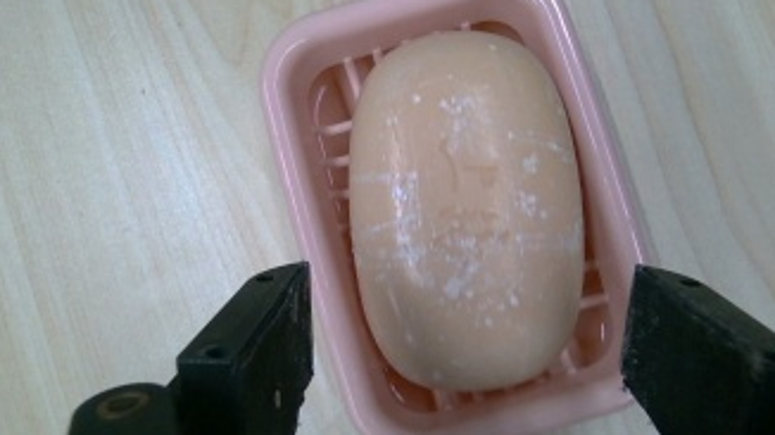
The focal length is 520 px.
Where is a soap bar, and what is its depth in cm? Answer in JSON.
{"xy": [464, 200], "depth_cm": 12.1}
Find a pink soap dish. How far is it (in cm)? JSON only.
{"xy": [426, 426], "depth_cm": 13.2}
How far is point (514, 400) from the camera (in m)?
0.134
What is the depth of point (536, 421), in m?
0.129
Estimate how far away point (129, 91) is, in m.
0.172
